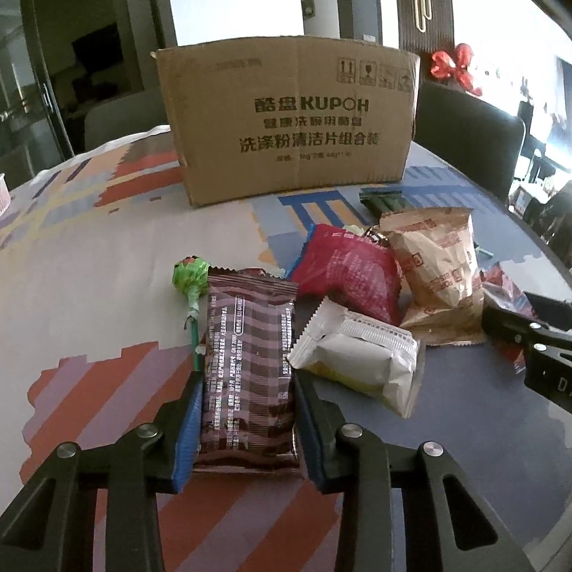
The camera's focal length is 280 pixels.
Input: Which is at less depth: the cardboard box or the brown striped snack packet at pixel [248, 406]?
Output: the brown striped snack packet
Input: Give your best guess for how wide the brown striped snack packet at pixel [248, 406] is.
Output: approximately 1.4 inches
Input: How far is the white wrapper at pixel [356, 351] to the green lollipop at pixel [190, 273]?
Output: approximately 3.9 inches
Input: Quick check: how far is the brown striped snack packet at pixel [248, 406] from the cardboard box at pixel [263, 113]?
Output: approximately 8.1 inches
Input: Can you tell me which is farther away, the green lollipop or the white wrapper?
Output: the green lollipop
